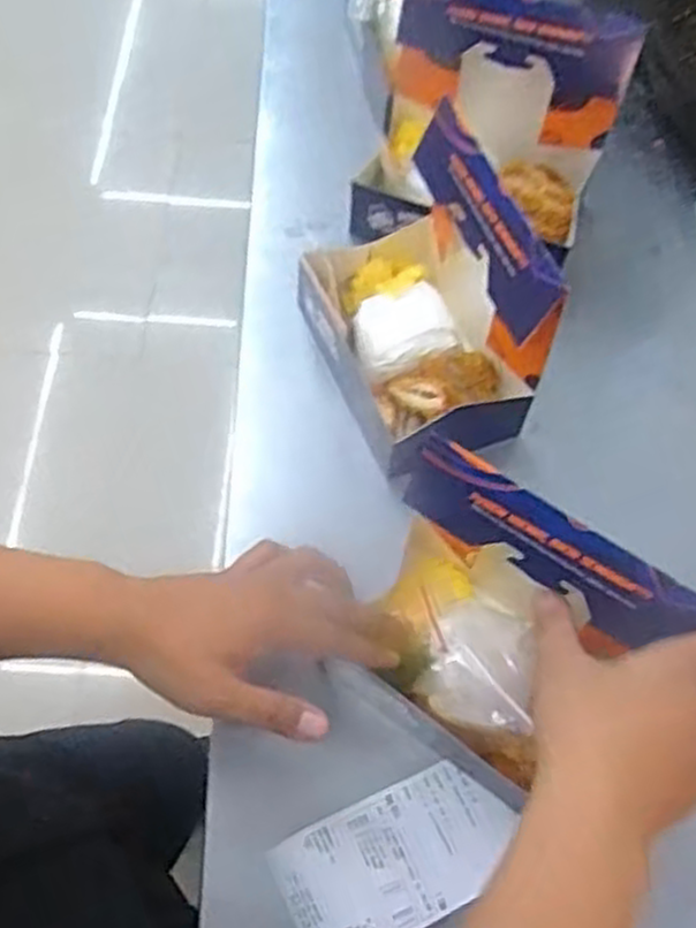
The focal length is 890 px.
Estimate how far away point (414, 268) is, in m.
0.544
